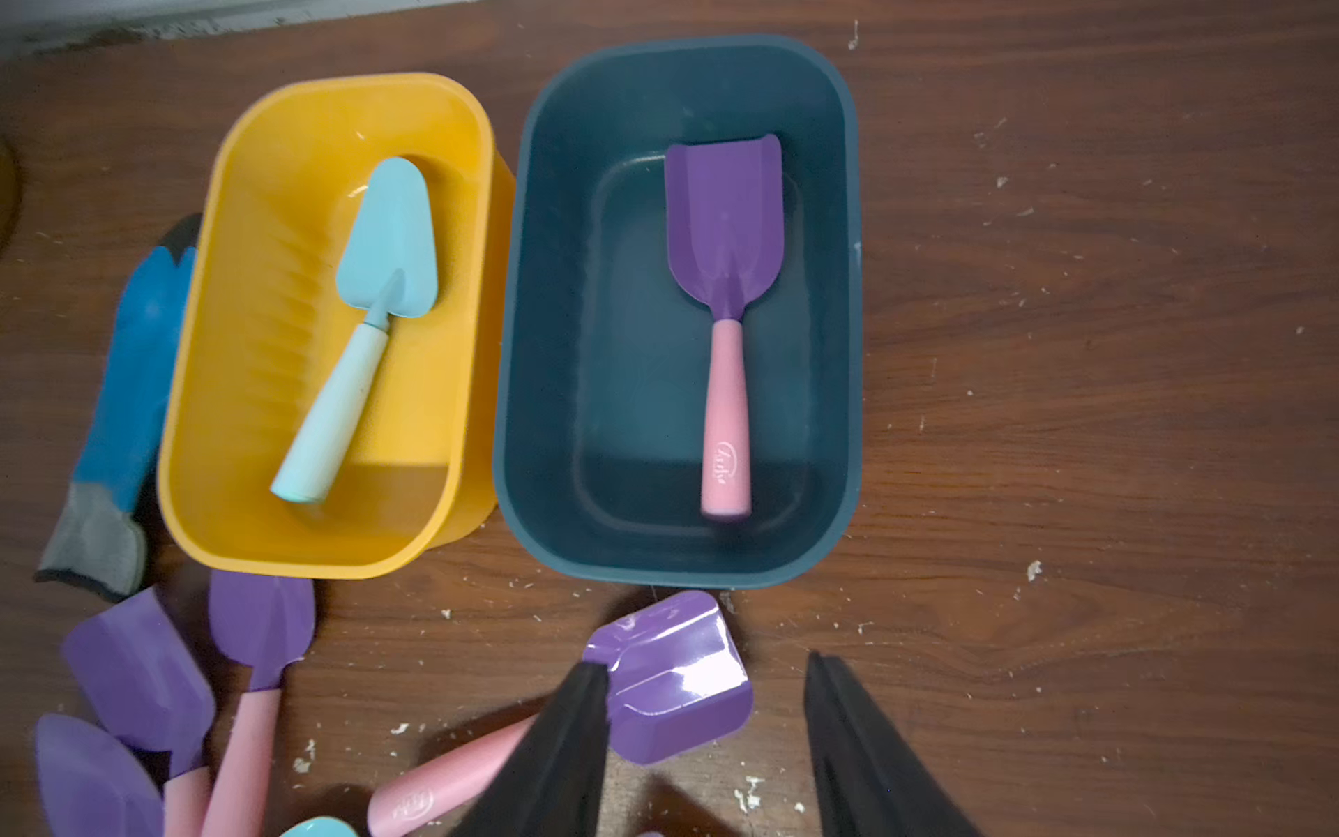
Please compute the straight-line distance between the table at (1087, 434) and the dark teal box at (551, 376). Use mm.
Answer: The distance is about 293 millimeters.
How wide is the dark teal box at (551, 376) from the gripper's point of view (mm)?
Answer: About 166 millimeters across.
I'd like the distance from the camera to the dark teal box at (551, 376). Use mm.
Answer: 265 millimeters, roughly.
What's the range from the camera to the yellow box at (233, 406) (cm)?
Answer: Depth: 26.1 centimeters.
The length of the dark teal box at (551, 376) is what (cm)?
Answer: 24.7 centimeters, roughly.
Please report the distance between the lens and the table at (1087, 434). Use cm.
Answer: I'd say 25.3 centimeters.
